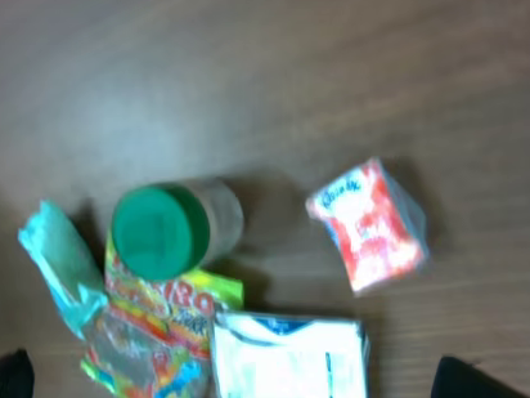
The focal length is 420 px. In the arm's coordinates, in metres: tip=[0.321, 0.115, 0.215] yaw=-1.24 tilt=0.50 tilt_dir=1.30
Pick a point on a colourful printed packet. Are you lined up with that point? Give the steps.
Colourful printed packet: at (373, 218)
Spot straight below the gripper: (357, 234)
Offset right in the image ≈ 0.010 m
Offset up in the image ≈ 0.010 m
Image right, in the arm's axes = (cos(yaw), sin(yaw)) = (cos(-1.24), sin(-1.24)) = (0.325, -0.946)
Image up, in the arm's axes = (-sin(yaw), cos(yaw)) = (0.946, 0.325)
Move = offset right * image right + offset up * image up = 0.010 * (0.325, -0.946) + 0.010 * (0.946, 0.325) = (0.013, -0.006) m
New position = tip + move = (0.321, 0.115) + (0.013, -0.006) = (0.334, 0.109) m
Length of the move = sqrt(0.013^2 + (-0.006)^2) = 0.014 m
Lined up (within 0.02 m)? 0.014 < 0.02, so yes
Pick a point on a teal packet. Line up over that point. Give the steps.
Teal packet: at (53, 244)
Spot straight below the gripper: (357, 234)
Offset right in the image ≈ -0.269 m
Offset up in the image ≈ -0.032 m
Image right, in the arm's axes = (cos(yaw), sin(yaw)) = (cos(-1.24), sin(-1.24)) = (0.325, -0.946)
Image up, in the arm's axes = (-sin(yaw), cos(yaw)) = (0.946, 0.325)
Move = offset right * image right + offset up * image up = -0.269 * (0.325, -0.946) + (-0.032) * (0.946, 0.325) = (-0.118, 0.244) m
New position = tip + move = (0.321, 0.115) + (-0.118, 0.244) = (0.203, 0.359) m
Length of the move = sqrt((-0.118)^2 + 0.244^2) = 0.271 m
Lined up before the move (within 0.02 m)? 0.271 >= 0.02, so no
